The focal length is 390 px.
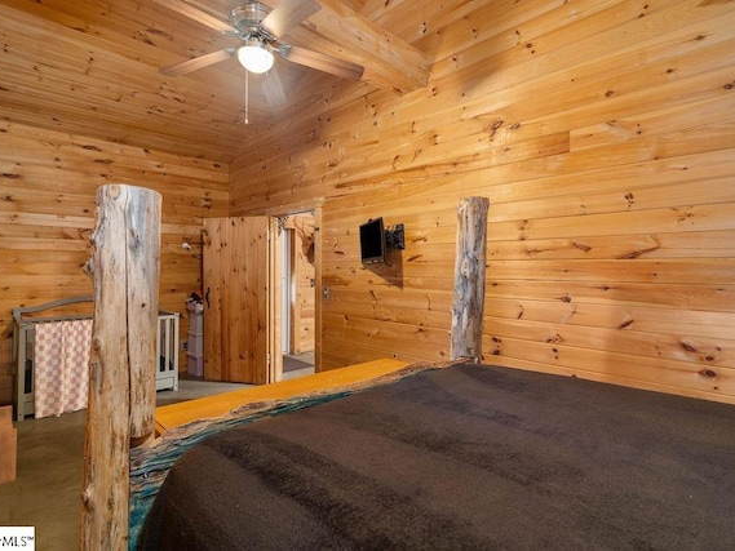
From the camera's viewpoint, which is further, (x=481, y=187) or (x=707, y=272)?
(x=481, y=187)

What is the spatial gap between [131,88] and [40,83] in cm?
71

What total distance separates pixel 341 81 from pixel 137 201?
319cm

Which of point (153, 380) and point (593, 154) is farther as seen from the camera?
point (593, 154)

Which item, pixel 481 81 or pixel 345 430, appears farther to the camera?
pixel 481 81

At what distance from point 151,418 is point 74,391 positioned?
336cm

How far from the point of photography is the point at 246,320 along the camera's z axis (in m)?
4.73

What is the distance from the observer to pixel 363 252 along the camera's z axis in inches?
140

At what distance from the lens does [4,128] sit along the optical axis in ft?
12.8

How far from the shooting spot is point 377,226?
337cm

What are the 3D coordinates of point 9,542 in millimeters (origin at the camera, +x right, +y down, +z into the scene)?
(-1750, 1308, 1920)

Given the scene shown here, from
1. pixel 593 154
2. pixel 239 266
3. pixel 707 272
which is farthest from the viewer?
pixel 239 266

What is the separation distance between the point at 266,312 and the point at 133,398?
344 cm

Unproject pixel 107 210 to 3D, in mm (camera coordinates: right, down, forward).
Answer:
(-765, -191, 1153)

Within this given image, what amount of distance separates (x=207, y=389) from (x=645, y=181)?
4.57 meters

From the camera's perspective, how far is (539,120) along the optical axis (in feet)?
8.15

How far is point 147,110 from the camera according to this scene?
13.8 ft

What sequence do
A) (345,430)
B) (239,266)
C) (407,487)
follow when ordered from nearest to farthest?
(407,487) → (345,430) → (239,266)

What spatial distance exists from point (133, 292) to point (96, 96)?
3801 millimetres

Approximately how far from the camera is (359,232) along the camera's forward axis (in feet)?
12.0

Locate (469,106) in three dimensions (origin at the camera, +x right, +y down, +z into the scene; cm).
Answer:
(76, -126, 286)

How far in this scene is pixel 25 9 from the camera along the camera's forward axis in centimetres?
297

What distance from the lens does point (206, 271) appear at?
506cm
